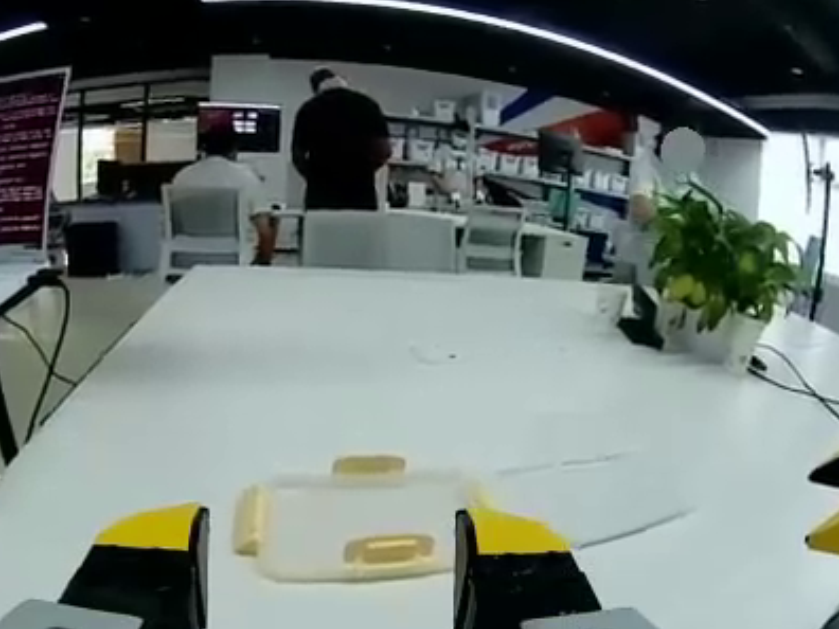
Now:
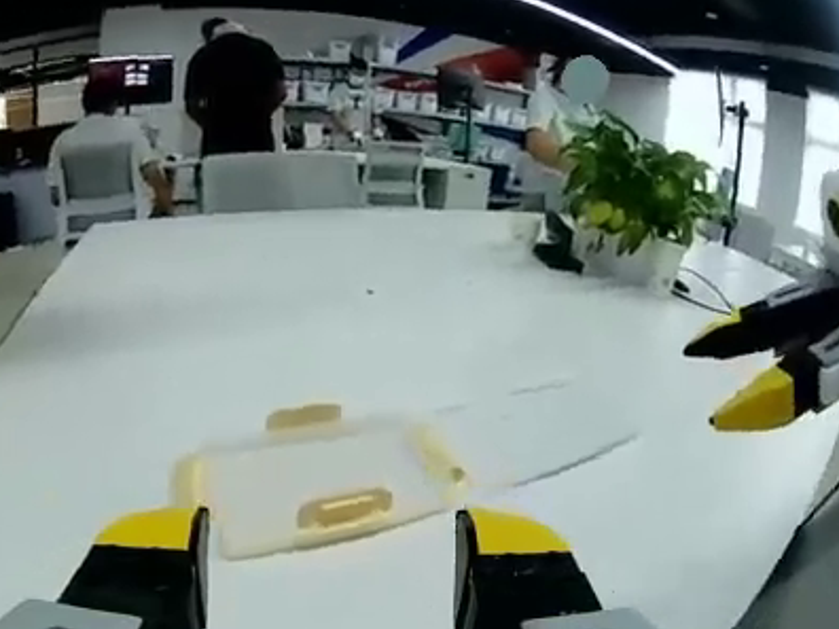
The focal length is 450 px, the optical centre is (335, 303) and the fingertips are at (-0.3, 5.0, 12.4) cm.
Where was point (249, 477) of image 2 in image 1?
[306, 511]
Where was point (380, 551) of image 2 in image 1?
[421, 593]
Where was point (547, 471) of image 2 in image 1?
[597, 539]
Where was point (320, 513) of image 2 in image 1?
[366, 551]
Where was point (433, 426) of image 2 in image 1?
[486, 485]
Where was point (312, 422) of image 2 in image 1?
[376, 471]
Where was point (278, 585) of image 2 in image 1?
[321, 612]
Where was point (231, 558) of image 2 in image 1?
[278, 579]
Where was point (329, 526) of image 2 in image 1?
[372, 563]
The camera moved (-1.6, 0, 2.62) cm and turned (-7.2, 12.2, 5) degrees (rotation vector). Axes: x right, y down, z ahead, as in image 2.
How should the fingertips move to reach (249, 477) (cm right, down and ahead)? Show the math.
In image 1: (306, 511)
Lens distortion: too large to triangulate
Depth: about 30.4 cm
Right of the camera: about -6.2 cm
Down from the camera: about 12.5 cm
Offset = (right, down, depth) - fingertips = (-6.2, 12.5, 30.4) - (-0.3, 5.0, 12.4) = (-5.9, 7.5, 18.0) cm
If I closed now, would that point be between the fingertips? no
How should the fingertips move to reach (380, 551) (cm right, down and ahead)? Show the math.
In image 1: (421, 593)
Lens distortion: too large to triangulate
Depth: about 24.8 cm
Right of the camera: about 2.8 cm
Down from the camera: about 15.4 cm
Offset = (right, down, depth) - fingertips = (2.8, 15.4, 24.8) - (-0.3, 5.0, 12.4) = (3.1, 10.4, 12.4) cm
If I closed now, would that point be between the fingertips? no
